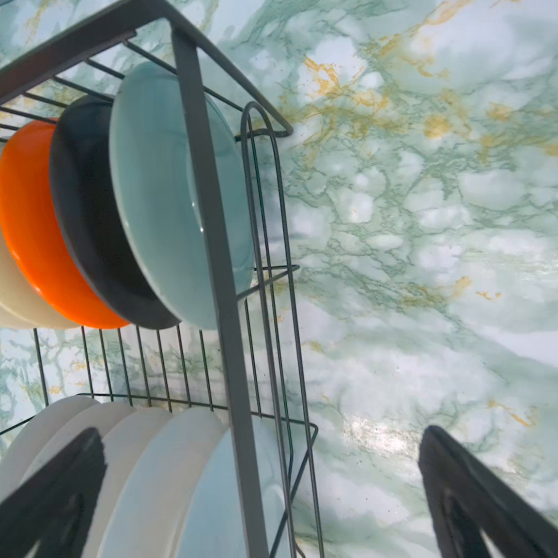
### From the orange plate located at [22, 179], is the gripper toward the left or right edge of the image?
right

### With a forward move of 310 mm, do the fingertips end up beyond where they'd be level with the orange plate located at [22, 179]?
Yes

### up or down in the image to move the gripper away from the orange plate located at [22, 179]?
down

